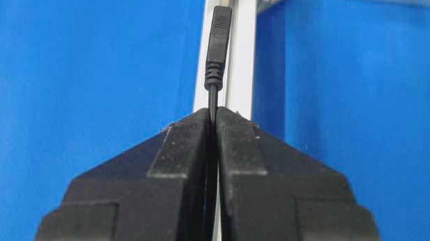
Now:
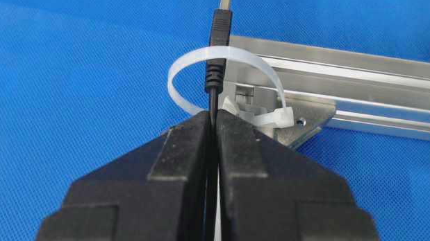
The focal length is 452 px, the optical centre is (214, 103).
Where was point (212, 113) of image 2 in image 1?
on the gripper
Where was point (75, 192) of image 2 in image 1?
on the gripper
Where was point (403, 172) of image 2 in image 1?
[358, 23]
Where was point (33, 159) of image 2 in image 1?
[78, 14]
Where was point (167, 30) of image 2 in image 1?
out of view
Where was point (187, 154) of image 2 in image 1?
on the gripper
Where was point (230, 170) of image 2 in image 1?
on the gripper
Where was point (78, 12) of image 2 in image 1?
out of view
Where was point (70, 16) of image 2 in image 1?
out of view
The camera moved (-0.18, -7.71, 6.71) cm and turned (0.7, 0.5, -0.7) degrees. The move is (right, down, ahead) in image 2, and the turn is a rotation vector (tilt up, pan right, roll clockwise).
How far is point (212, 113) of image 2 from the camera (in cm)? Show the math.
In image 1: it moves with the camera, so can't triangulate
Depth by eye ≈ 14.2 cm
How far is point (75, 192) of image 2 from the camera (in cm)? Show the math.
In image 1: it moves with the camera, so can't triangulate
Depth by eye ≈ 8.8 cm
